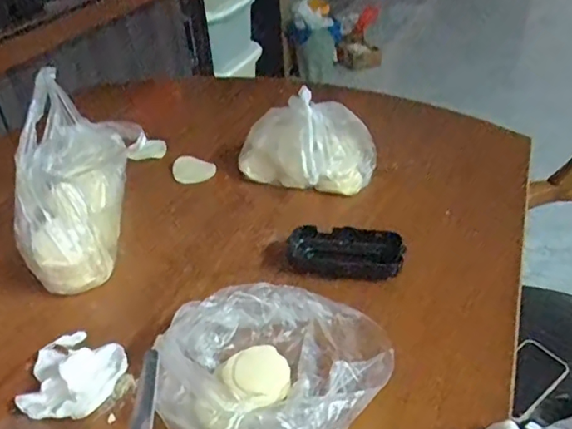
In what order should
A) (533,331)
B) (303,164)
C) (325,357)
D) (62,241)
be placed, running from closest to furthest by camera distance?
1. (325,357)
2. (62,241)
3. (303,164)
4. (533,331)

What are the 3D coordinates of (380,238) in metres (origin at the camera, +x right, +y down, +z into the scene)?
(0.092, 0.023, 0.525)

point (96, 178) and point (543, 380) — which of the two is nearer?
point (96, 178)

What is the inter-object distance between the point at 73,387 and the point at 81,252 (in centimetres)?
13.9

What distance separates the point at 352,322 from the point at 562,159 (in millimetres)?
622

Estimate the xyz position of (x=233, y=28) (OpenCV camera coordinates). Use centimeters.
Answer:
(-18.9, -66.4, 193.1)

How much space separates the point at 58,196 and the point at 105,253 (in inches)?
2.74

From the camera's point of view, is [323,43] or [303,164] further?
[323,43]

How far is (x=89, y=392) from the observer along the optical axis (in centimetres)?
41.2

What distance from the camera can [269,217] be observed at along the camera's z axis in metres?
0.600

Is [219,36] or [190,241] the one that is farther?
[219,36]

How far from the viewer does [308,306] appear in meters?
0.467

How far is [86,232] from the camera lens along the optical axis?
1.642ft

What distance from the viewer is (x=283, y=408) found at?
36.8cm

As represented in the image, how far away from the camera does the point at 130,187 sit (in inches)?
25.94

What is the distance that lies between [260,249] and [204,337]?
0.128m

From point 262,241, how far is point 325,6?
7.442 feet

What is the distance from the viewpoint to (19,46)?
96.8 centimetres

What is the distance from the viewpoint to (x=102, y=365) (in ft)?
1.427

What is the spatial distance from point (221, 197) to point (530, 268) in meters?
1.629

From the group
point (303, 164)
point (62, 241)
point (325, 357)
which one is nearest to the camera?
point (325, 357)

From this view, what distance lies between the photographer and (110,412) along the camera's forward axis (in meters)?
0.411

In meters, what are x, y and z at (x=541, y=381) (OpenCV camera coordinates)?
(0.400, 0.261, 0.845)
